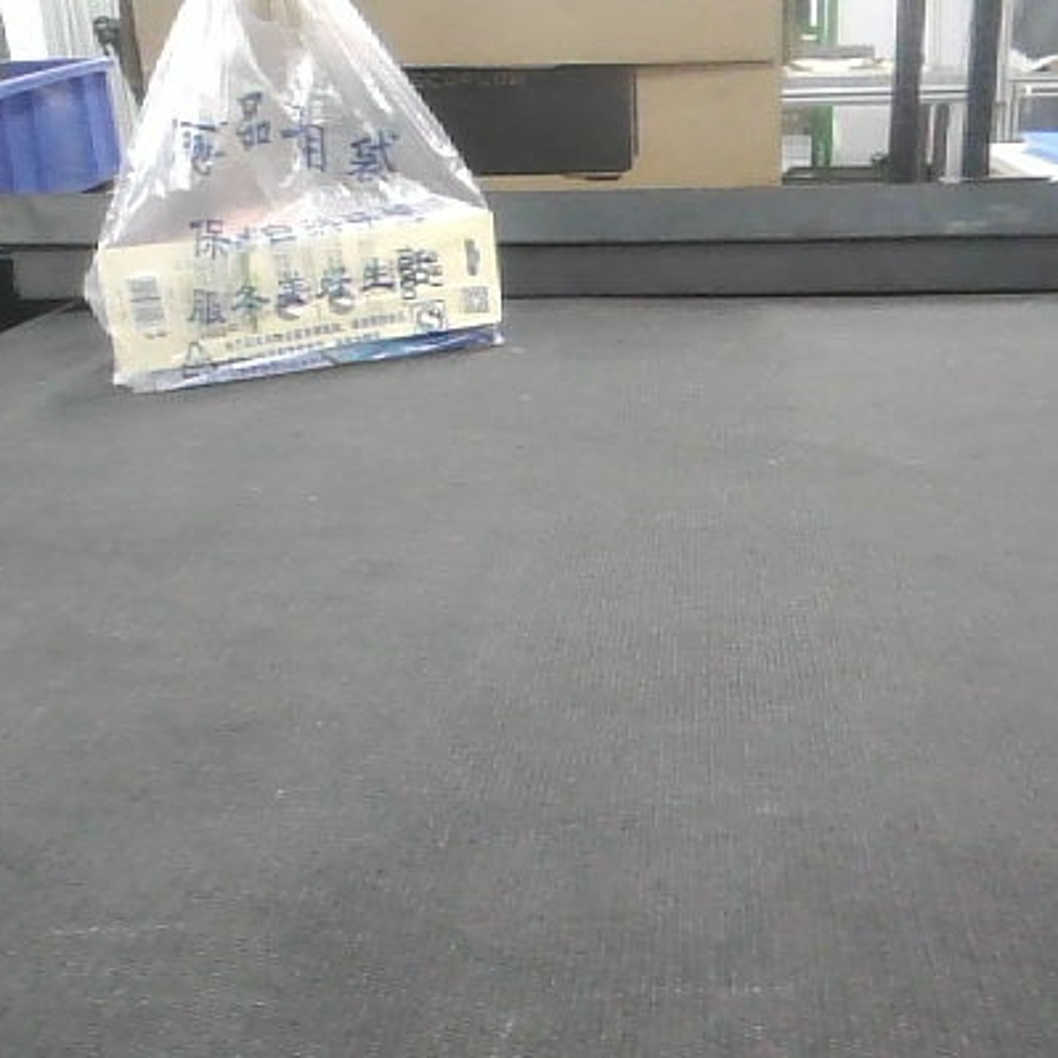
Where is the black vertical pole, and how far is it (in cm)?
(908, 59), 195.8 cm
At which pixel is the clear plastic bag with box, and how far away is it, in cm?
(314, 216), 79.0 cm
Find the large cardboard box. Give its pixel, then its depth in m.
(709, 75), 0.979 m
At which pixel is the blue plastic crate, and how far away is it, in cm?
(41, 123), 180.2 cm
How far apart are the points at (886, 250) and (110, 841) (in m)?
0.79
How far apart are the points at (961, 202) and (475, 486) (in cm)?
53.1
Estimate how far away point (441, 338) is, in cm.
84.4
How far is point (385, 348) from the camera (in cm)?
82.7
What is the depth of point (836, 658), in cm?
43.3
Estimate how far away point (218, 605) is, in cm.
47.7
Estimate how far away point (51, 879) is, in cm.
32.3
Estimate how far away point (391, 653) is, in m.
0.44
